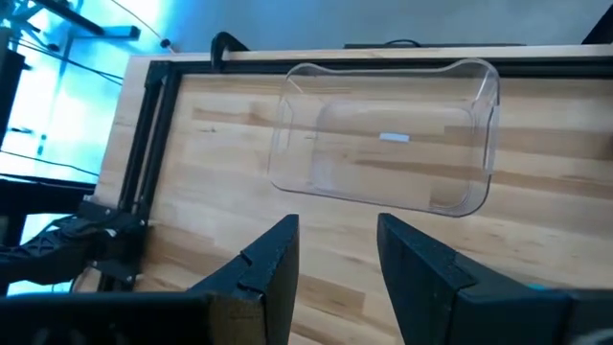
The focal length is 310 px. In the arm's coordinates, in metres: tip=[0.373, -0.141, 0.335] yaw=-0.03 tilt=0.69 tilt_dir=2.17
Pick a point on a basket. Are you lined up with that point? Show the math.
Basket: pixel (384, 133)
Going straight down, the gripper lands at: (434, 229)
Offset right in the image ≈ -0.059 m
Offset up in the image ≈ 0.139 m
Image right, in the arm's axes = (cos(yaw), sin(yaw)) = (cos(-0.03), sin(-0.03)) = (1.000, -0.030)
Image up, in the arm's axes = (-sin(yaw), cos(yaw)) = (0.030, 1.000)
Move = offset right · image right + offset up · image up = -0.059 · (1.000, -0.030) + 0.139 · (0.030, 1.000) = (-0.055, 0.141) m
Goal = tip + move = (0.373, -0.141) + (-0.055, 0.141) = (0.318, 0.000) m
Distance to move = √((-0.055)² + 0.141²) = 0.151 m
Lined up (within 0.02 m)? 0.151 ≥ 0.02, so no
